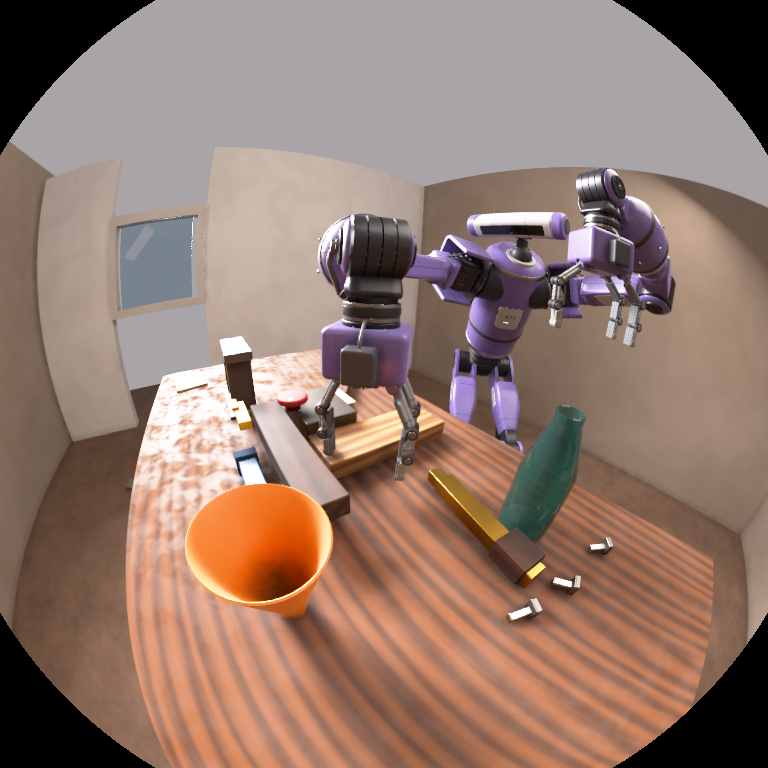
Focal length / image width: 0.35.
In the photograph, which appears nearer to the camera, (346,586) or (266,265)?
(346,586)

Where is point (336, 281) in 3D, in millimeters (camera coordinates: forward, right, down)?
(257, -48, -104)

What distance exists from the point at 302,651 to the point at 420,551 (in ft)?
0.527

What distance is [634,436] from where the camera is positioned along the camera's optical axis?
132.9 cm

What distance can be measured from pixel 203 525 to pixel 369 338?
0.696ft

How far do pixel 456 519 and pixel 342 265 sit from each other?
1.033 feet

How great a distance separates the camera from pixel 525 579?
7.52 inches

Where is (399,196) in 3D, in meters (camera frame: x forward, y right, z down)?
(2.320, 0.160, -1.940)

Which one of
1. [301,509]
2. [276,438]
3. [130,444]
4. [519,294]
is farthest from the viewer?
[130,444]

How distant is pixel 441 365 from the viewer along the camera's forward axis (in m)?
2.844

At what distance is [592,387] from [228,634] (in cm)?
224.0

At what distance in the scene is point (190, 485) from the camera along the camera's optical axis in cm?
29.3

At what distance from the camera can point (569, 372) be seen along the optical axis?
1.733m

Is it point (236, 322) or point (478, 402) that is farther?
point (478, 402)

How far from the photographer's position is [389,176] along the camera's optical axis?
216.3 centimetres

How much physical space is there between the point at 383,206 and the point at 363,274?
2.606 metres

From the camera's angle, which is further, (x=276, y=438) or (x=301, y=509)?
(x=276, y=438)

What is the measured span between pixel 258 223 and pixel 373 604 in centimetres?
232.0

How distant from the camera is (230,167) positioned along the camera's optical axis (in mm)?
1357

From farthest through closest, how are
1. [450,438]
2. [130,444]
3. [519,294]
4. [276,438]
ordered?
[130,444] → [519,294] → [450,438] → [276,438]

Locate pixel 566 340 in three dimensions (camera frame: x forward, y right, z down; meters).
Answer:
(1.709, 1.390, -0.331)

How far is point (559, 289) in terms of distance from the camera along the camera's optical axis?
0.317 metres

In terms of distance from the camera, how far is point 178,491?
0.907 feet
